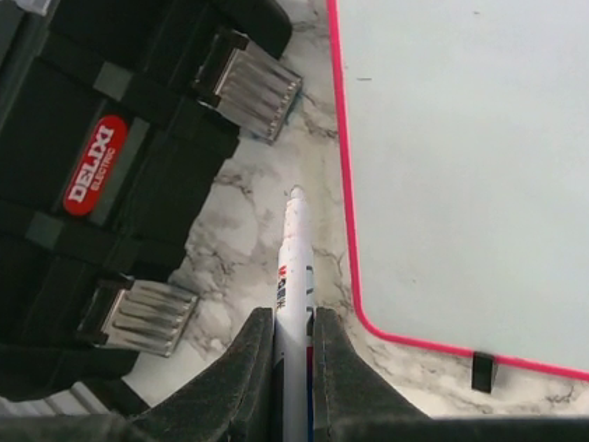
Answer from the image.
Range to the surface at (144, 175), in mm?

441mm

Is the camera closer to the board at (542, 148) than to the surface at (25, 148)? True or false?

True

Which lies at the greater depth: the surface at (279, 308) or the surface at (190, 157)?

The surface at (190, 157)

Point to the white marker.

(294, 262)

